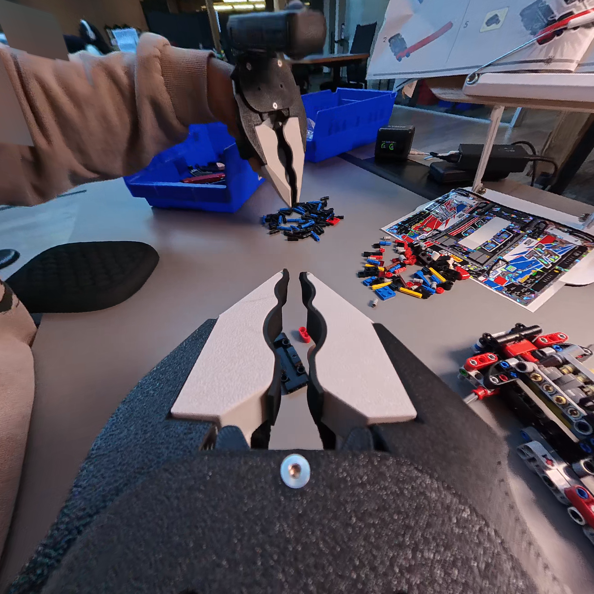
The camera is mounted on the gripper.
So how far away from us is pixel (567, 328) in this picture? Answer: About 23.4 cm.
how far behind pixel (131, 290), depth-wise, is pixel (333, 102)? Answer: Something like 44.7 cm.
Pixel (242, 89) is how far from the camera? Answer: Around 26.3 cm.
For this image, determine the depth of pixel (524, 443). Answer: About 17.0 cm.
